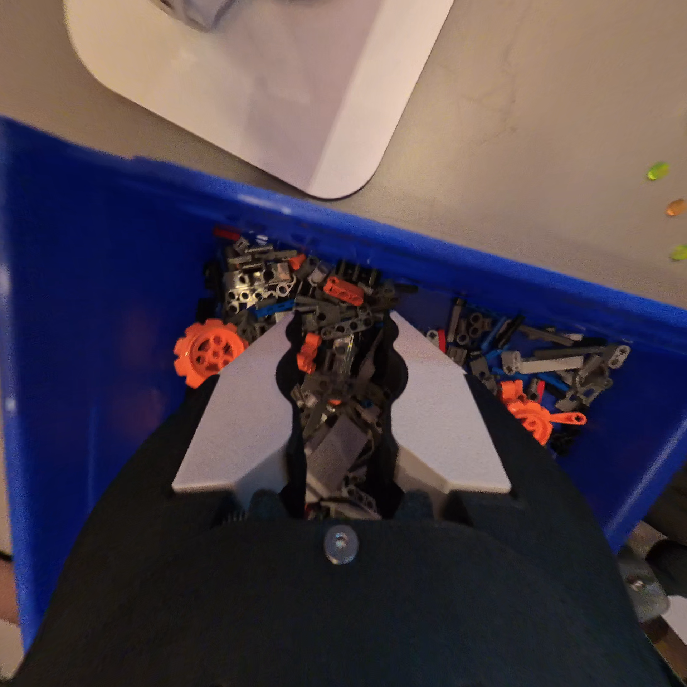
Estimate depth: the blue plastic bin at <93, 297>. approximately 0.106 m
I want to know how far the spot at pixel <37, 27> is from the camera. approximately 0.145 m
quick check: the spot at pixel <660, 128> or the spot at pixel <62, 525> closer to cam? the spot at pixel <62, 525>
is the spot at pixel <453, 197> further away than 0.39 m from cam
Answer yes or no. no
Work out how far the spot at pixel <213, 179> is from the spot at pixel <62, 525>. approximately 0.154 m
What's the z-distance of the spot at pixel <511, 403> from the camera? approximately 0.179 m
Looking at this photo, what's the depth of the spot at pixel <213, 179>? approximately 0.071 m
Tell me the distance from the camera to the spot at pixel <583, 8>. approximately 0.139 m
